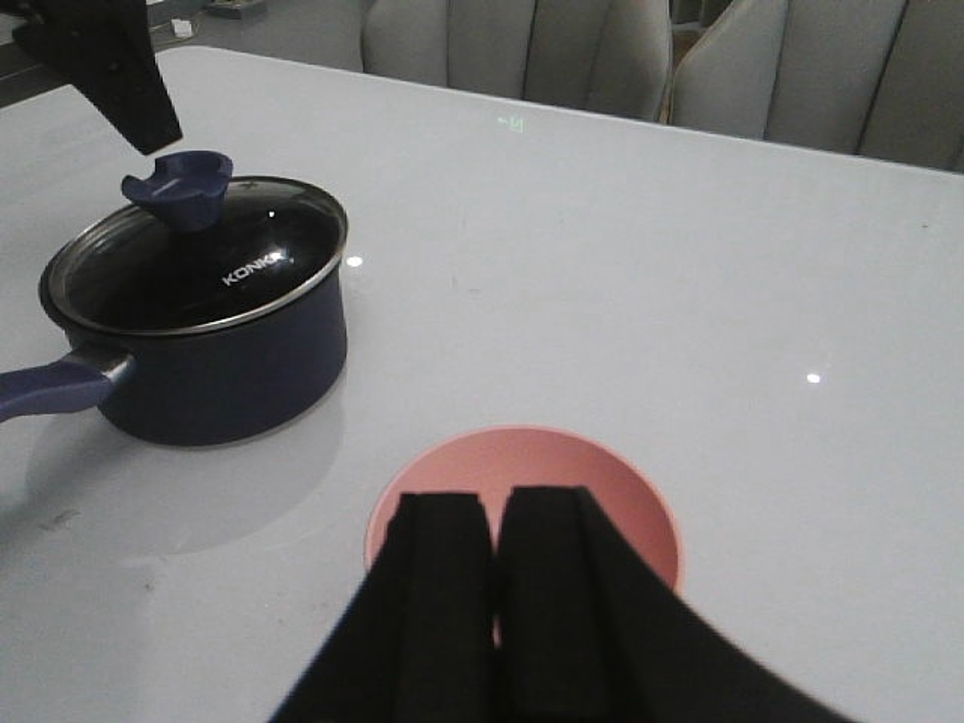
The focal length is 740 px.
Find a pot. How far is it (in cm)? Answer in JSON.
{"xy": [196, 302], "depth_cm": 40.0}
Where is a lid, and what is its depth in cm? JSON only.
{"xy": [145, 277], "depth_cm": 42.0}
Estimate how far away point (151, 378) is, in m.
0.40
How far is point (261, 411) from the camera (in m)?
0.43
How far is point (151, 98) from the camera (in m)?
0.36
